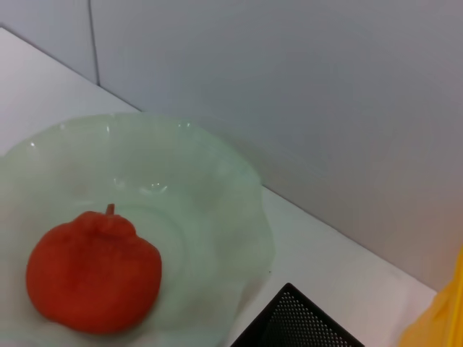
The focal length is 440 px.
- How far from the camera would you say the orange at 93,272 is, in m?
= 0.285
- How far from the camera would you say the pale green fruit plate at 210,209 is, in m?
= 0.389
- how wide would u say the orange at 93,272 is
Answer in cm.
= 8.5
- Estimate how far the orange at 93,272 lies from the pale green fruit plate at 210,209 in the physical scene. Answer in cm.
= 12.8
